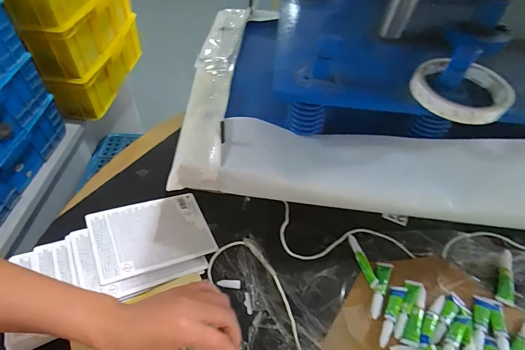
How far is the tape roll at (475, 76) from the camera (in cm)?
34.1
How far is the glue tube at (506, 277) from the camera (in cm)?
44.7
